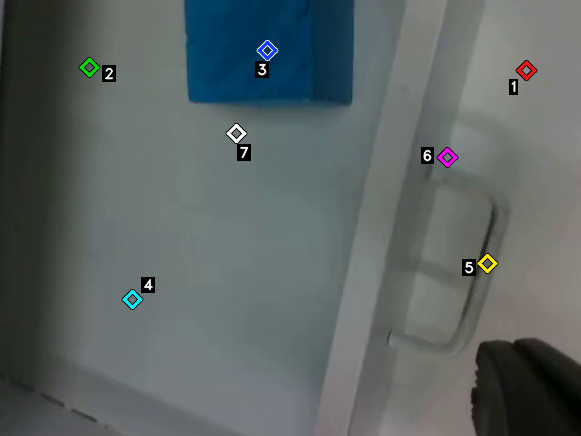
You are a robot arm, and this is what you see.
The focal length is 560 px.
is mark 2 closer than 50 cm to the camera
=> Yes
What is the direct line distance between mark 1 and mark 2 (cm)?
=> 20.6 cm
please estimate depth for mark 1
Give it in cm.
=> 20.6 cm
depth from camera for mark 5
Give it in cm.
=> 22.0 cm
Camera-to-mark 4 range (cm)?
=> 31.3 cm
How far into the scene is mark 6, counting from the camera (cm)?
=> 22.4 cm
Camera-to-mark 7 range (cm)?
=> 27.9 cm
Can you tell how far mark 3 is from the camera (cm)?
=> 19.5 cm
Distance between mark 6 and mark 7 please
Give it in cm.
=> 10.7 cm
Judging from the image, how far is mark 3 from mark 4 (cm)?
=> 17.6 cm
